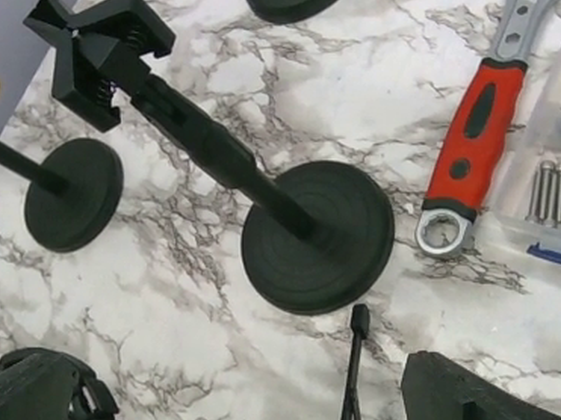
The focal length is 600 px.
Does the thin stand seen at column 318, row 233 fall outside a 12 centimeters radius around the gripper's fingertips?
Yep

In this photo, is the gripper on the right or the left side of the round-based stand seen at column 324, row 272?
Left

